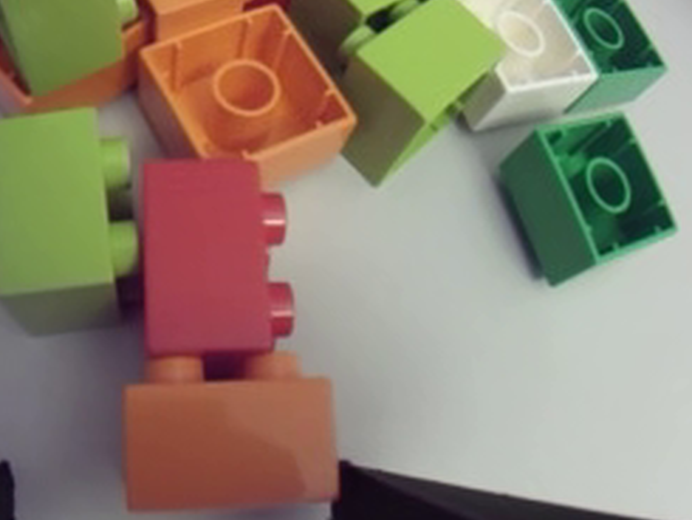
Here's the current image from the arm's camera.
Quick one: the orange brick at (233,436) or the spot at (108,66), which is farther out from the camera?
spot at (108,66)
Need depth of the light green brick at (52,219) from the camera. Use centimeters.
9.2
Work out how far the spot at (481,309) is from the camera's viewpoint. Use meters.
0.144
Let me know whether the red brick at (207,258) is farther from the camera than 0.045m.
yes
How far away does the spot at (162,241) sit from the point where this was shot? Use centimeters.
9.6
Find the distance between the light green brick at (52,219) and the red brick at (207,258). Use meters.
0.025
